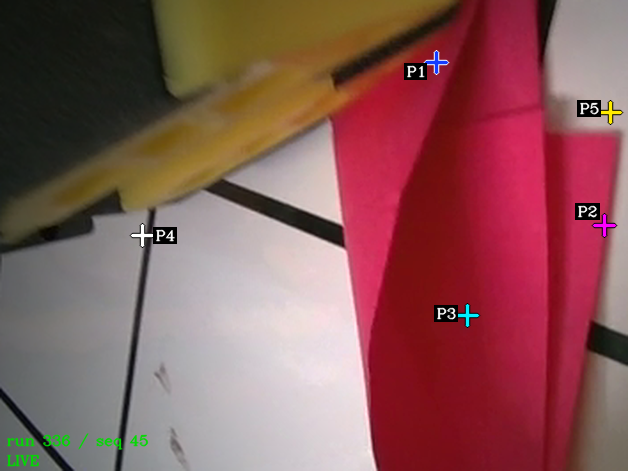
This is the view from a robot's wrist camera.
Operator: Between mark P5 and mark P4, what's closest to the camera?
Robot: The nearer one is mark P5.
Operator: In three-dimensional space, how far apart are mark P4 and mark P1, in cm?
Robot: 10.8 cm or so.
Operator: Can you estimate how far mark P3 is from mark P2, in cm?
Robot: 2.3 cm
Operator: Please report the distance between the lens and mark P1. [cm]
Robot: That's 10.1 cm.
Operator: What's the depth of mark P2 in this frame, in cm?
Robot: It's about 8.9 cm away.
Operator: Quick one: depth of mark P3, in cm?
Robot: The depth is 9.9 cm.
